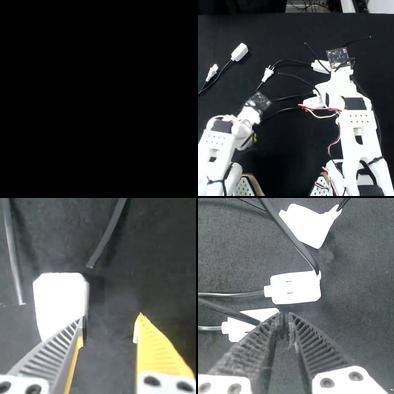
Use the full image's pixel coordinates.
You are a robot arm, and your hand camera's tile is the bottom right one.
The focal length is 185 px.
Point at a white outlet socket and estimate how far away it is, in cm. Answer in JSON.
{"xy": [293, 289], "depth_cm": 17.9}
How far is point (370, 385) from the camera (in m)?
0.07
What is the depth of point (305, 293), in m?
0.18
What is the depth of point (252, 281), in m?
0.20
